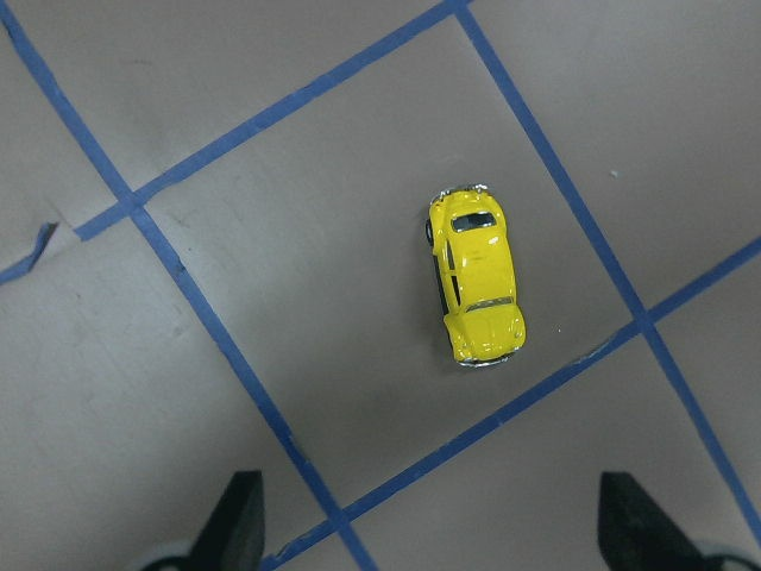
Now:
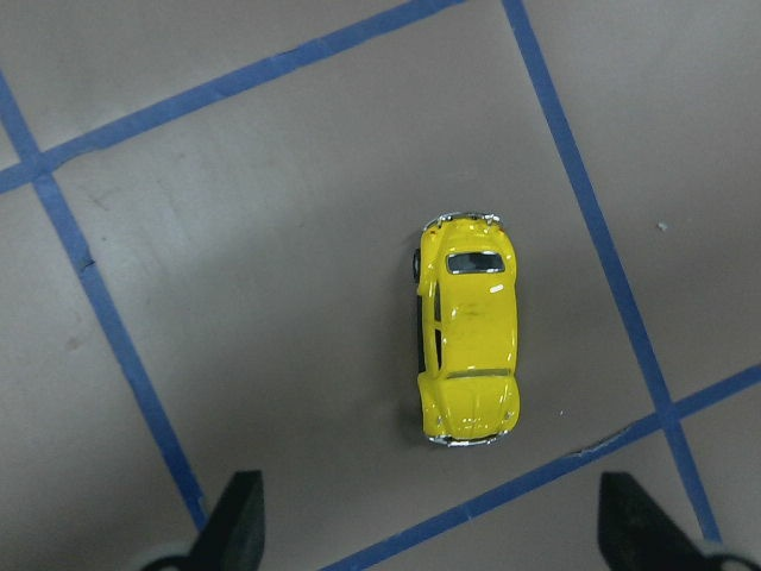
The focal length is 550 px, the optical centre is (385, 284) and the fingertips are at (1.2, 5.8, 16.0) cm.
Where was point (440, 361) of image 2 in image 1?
[459, 299]
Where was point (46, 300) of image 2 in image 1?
[153, 301]
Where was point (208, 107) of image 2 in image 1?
[252, 138]
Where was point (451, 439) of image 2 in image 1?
[476, 362]
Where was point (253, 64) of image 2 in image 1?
[280, 101]
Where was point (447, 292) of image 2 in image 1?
[456, 246]
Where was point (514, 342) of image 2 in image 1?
[512, 277]
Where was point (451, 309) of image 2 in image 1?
[461, 258]
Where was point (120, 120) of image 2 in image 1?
[188, 159]
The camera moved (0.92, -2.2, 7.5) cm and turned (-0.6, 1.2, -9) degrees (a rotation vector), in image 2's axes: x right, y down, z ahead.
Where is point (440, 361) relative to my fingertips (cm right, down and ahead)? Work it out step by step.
Match in image 1: (459, 299)
Lens distortion: small
Corrected for the turn = (459, 299) rotated by (0.6, -1.2, 9) degrees = (445, 304)
Parallax in y = 304 - 361 = -57 px
Pixels from centre = 304 - 284 = 20 px
Depth = (focal length × move down - pixels from centre × move ahead) / parallax = (550 × (-2.2) - 20 × 7.5) / (-57) = (-1210 - 150) / (-57) = -1360 / (-57) = 23.9 cm
Right of the camera = (x - centre x) × depth / focal length = (440 - 385) × 23.9 / 550 = 2.4 cm
Down from the camera = (y - centre y) × depth / focal length = (361 - 284) × 23.9 / 550 = 3.3 cm
From the fingertips = (right, down, depth) - fingertips = (2.4, 3.3, 23.9) - (1.2, 5.8, 16.0) = (1.2, -2.5, 7.9) cm
Is that point where the fingertips would close? no
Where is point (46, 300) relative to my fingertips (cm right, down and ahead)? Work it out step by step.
Match in image 1: (153, 301)
Lens distortion: small
Corrected for the turn = (153, 301) rotated by (0.6, -1.2, 9) degrees = (140, 258)
Parallax in x = 140 - 46 = 94 px
Pixels from centre = 140 - 385 = -245 px
Depth = (focal length × move right - pixels from centre × move ahead) / parallax = (550 × 0.92 - (-245) × 7.5) / 94 = (506 - (-1837.5)) / 94 = 2343.5 / 94 = 24.9 cm
Right of the camera = (x - centre x) × depth / focal length = (46 - 385) × 24.9 / 550 = -15.3 cm
Down from the camera = (y - centre y) × depth / focal length = (300 - 284) × 24.9 / 550 = 0.7 cm
From the fingertips = (right, down, depth) - fingertips = (-15.3, 0.7, 24.9) - (1.2, 5.8, 16.0) = (-16.5, -5.1, 8.9) cm
Is that point where the fingertips would close? no
